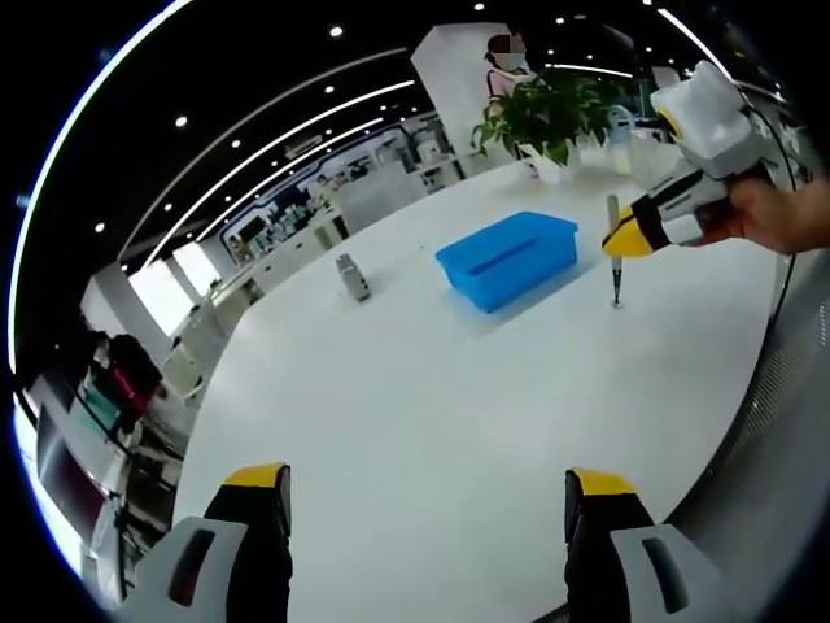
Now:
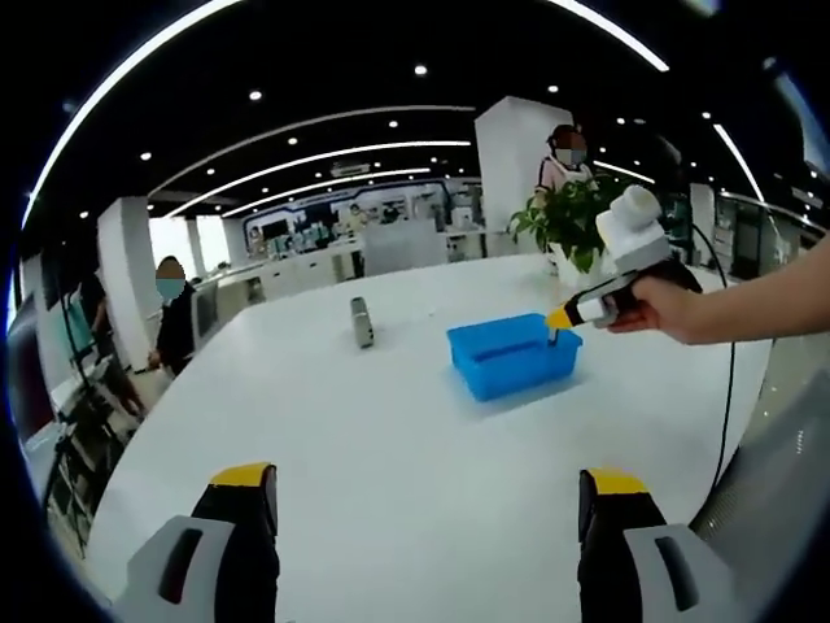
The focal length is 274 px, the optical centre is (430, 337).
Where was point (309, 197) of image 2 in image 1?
[273, 187]
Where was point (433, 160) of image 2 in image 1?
[383, 108]
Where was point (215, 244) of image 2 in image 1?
[200, 268]
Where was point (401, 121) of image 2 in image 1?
[336, 84]
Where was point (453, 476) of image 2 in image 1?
[477, 398]
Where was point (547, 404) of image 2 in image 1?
[559, 298]
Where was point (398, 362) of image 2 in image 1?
[398, 302]
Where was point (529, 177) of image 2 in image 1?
[480, 92]
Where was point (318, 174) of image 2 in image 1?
[274, 162]
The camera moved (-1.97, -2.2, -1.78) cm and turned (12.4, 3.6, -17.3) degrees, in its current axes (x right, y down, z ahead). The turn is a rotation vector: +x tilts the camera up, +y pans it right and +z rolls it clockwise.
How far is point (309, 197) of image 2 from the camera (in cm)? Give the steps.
Same point in image 1: (273, 187)
Lens distortion: too large to triangulate
Depth by eye: about 453.7 cm
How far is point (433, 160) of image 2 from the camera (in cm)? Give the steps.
Same point in image 1: (383, 108)
Lens distortion: too large to triangulate
Depth by eye: about 478.2 cm
